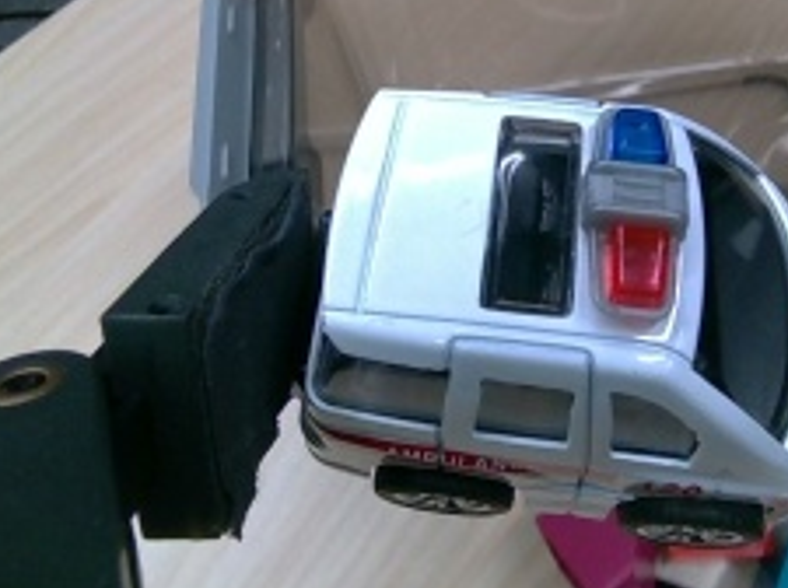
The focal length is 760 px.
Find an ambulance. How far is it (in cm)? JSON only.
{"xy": [548, 292], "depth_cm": 8.0}
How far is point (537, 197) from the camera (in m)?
0.086
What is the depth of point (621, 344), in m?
0.076
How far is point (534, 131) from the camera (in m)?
0.091
